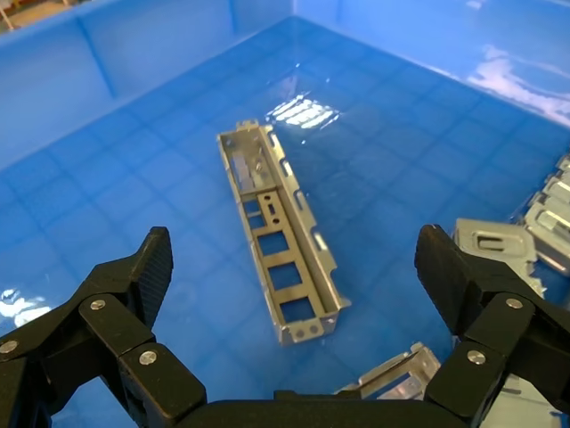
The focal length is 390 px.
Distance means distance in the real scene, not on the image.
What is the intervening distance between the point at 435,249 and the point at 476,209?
9.6 centimetres

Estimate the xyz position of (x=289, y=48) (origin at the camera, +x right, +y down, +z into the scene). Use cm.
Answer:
(0.3, -14.0, 33.1)

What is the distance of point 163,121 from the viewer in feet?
0.906

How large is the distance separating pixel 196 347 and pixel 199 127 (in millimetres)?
156

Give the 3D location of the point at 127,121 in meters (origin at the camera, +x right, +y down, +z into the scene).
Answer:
(-0.114, -0.067, 0.277)

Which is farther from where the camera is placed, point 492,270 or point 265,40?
point 265,40

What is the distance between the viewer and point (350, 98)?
11.32 inches

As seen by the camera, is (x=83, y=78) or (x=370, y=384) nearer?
(x=370, y=384)

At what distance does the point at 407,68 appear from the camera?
309 millimetres

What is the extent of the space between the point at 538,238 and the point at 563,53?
0.437 ft

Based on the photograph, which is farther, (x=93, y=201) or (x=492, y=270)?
(x=93, y=201)

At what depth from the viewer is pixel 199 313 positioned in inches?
7.41

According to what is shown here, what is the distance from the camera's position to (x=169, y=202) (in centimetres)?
23.1

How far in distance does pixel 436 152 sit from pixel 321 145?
7.4 cm

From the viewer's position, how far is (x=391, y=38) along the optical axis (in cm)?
31.6

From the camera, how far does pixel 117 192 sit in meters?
0.237

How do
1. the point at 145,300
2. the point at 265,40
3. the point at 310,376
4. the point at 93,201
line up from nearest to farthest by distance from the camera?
the point at 145,300, the point at 310,376, the point at 93,201, the point at 265,40

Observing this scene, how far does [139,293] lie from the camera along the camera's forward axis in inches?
4.62

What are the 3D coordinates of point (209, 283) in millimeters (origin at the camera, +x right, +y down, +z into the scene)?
(-39, 36, 198)

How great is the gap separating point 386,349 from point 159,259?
10.9cm

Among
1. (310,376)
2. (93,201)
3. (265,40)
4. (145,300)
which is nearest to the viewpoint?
(145,300)

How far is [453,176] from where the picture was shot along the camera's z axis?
239 millimetres
